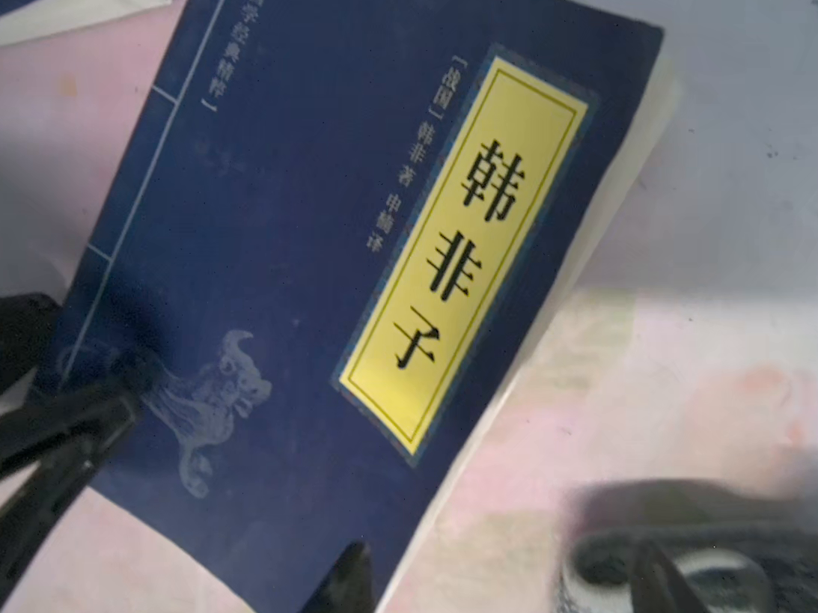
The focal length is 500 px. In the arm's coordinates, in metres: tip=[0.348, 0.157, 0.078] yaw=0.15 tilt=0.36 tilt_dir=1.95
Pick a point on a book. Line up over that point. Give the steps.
Book: at (400, 120)
Spot straight below the gripper: (515, 411)
Gap right in the image ≈ -0.034 m
Gap up in the image ≈ 0.083 m
Image right, in the arm's axes = (cos(yaw), sin(yaw)) = (cos(0.15), sin(0.15)) = (0.989, 0.149)
Image up, in the arm's axes = (-sin(yaw), cos(yaw)) = (-0.149, 0.989)
Move = gap right · image right + gap up · image up = -0.034 · (0.989, 0.149) + 0.083 · (-0.149, 0.989) = (-0.046, 0.077) m
New position = tip + move = (0.348, 0.157) + (-0.046, 0.077) = (0.302, 0.234) m
Distance to move = √((-0.046)² + 0.077²) = 0.090 m
Lined up already (within 0.02 m)? 0.090 ≥ 0.02, so no
